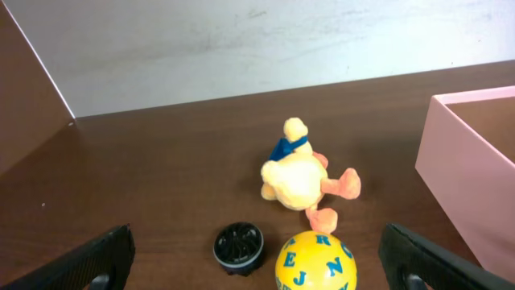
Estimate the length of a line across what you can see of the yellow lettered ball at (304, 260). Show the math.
Actual span ≈ 6.4 cm
Edge pixels: (277, 260), (354, 260)
Apparent span = 354 - 277 = 77 px
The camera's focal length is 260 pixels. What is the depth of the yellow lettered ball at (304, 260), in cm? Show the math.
Distance = focal length * actual span / apparent span = 260 * 6.4 / 77 = 21.6 cm
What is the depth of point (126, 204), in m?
0.376
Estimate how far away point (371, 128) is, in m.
0.433
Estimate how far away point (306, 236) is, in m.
0.231
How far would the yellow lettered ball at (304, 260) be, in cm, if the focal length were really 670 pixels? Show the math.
Distance = focal length * actual span / apparent span = 670 * 6.4 / 77 = 55.7 cm
